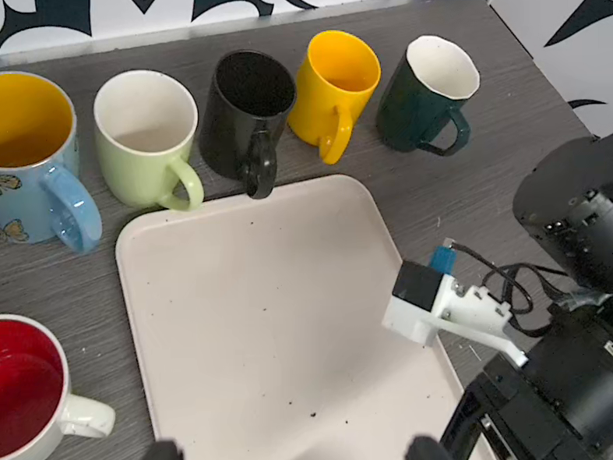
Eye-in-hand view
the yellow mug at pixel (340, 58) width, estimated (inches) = 2.9
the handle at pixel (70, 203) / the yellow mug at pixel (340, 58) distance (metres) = 0.322
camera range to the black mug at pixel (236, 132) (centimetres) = 48.3
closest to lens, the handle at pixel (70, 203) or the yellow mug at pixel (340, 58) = handle
